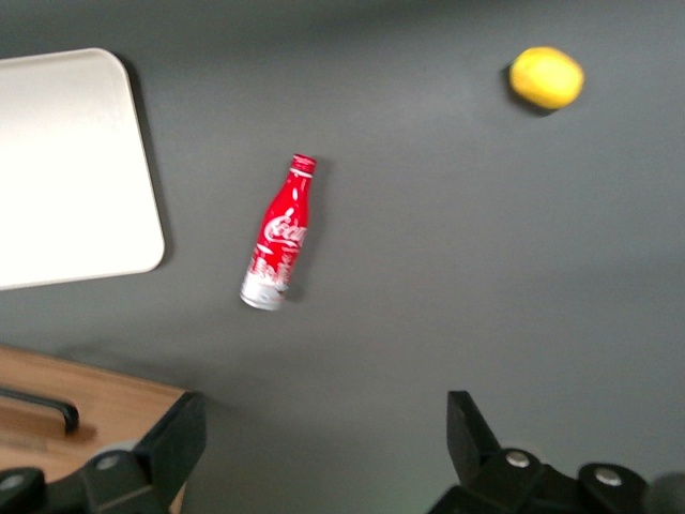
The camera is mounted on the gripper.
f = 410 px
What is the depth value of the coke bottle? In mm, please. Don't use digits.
Four hundred seventy-eight millimetres
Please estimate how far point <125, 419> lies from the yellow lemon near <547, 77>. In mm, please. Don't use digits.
Six hundred nineteen millimetres
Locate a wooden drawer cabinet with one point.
<64, 412>
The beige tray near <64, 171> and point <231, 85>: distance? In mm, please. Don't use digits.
Two hundred thirty-five millimetres
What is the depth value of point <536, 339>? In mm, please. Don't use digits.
Five hundred fifty-four millimetres
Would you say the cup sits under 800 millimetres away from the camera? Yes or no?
Not found
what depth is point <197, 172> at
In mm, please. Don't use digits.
Five hundred ten millimetres
